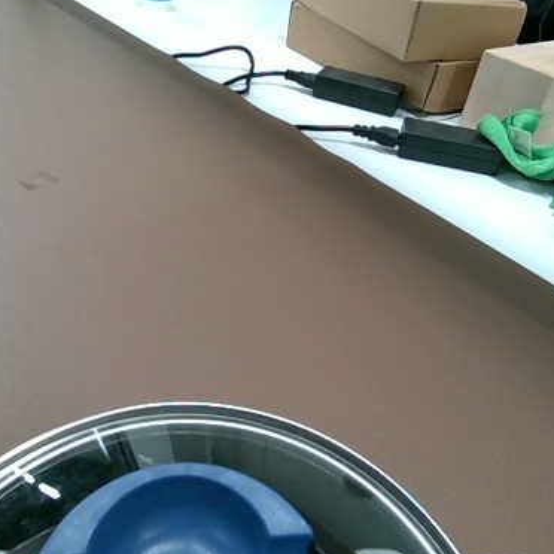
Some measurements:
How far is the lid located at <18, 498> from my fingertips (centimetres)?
5.8
